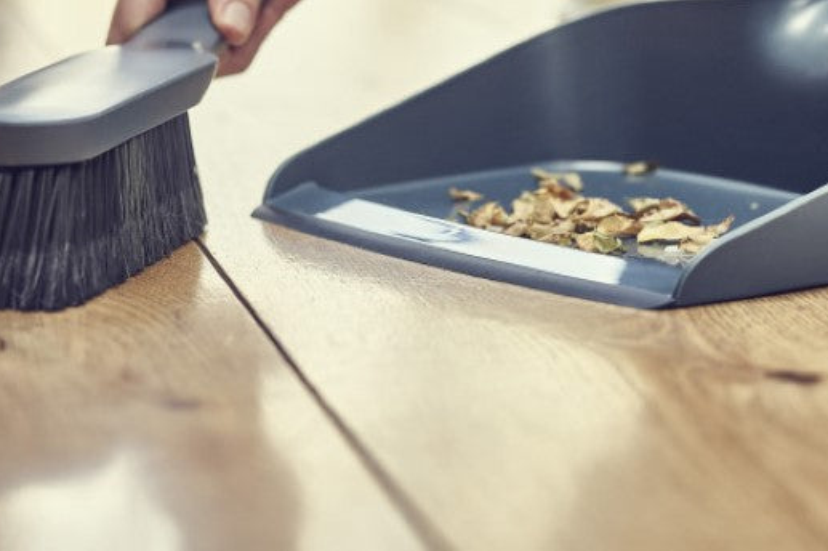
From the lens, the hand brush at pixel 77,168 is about 96.7 cm away.
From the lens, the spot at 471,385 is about 89.4 cm away.
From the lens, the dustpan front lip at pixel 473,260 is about 100.8 cm away.
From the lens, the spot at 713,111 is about 116.3 cm away.
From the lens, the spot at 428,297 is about 98.1 cm away.
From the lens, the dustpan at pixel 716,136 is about 116.3 cm away.
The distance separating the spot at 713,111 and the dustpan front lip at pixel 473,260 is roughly 19.4 cm.
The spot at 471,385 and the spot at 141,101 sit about 18.1 cm from each other.
